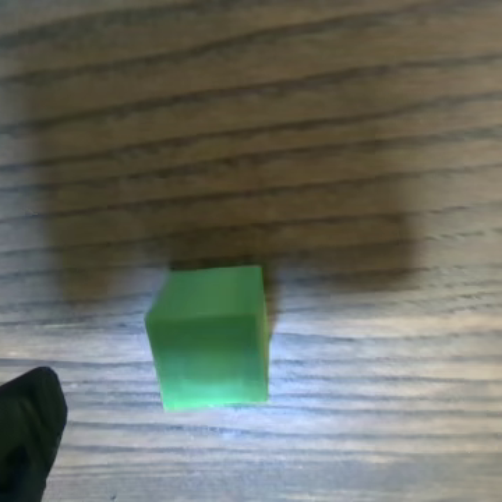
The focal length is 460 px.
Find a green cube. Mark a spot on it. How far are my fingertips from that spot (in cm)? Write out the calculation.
Where the fingertips would meet: pixel (285, 396), depth: about 9.9 cm
Green cube: pixel (209, 335), depth: about 10.6 cm
Forward = object depth - fingertip depth = 10.6 - 9.9 = 0.7 cm
Right of the fingertips: about -1.7 cm
Down from the fingertips: about -1.2 cm
Distance = sqrt(forward^2 + right^2 + down^2) = sqrt(0.7^2 + (-1.7)^2 + (-1.2)^2) = 2.2 cm
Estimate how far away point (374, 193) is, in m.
0.12
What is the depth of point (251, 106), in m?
0.12
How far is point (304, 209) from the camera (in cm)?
12.6
